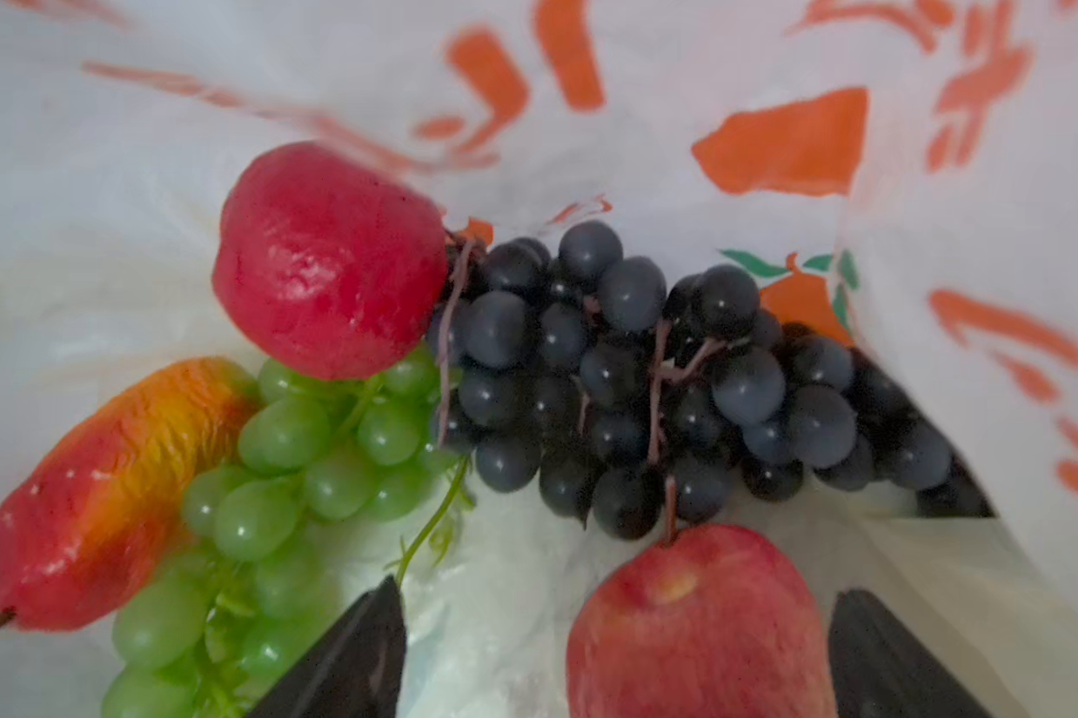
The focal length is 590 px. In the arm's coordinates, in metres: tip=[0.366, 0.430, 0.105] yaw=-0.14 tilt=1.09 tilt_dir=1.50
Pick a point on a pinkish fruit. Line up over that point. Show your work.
Pinkish fruit: pixel (693, 680)
Spot straight below the gripper: (642, 655)
Offset right in the image ≈ 0.011 m
Offset up in the image ≈ -0.005 m
Image right, in the arm's axes = (cos(yaw), sin(yaw)) = (cos(-0.14), sin(-0.14)) = (0.990, -0.140)
Image up, in the arm's axes = (-sin(yaw), cos(yaw)) = (0.140, 0.990)
Move = offset right * image right + offset up * image up = 0.011 * (0.990, -0.140) + (-0.005) * (0.140, 0.990) = (0.010, -0.006) m
Target = tip + move = (0.366, 0.430) + (0.010, -0.006) = (0.376, 0.424) m
Distance to move = sqrt(0.010^2 + (-0.006)^2) = 0.012 m
Lined up already (within 0.02 m)? 0.012 < 0.02, so yes
